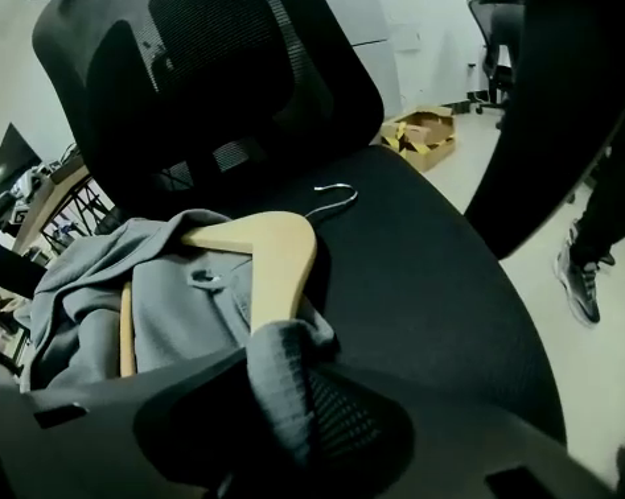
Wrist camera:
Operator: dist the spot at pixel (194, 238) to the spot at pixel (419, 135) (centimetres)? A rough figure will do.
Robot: ~121 centimetres
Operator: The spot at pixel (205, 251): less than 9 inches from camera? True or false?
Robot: true
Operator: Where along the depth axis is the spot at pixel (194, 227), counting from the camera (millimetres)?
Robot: Somewhere near 160 millimetres.
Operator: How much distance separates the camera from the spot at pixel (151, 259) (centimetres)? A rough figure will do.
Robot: Looks like 14 centimetres.
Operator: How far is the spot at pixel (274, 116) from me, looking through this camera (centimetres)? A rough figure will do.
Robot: 25 centimetres.
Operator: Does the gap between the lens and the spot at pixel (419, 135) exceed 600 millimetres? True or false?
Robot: true
